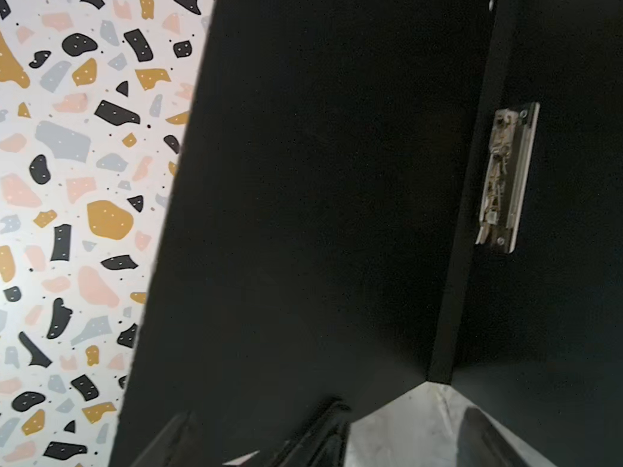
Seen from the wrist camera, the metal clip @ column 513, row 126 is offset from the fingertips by 138mm right.
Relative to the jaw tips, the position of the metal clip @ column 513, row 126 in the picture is higher.
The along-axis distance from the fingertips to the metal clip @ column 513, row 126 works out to 219mm.
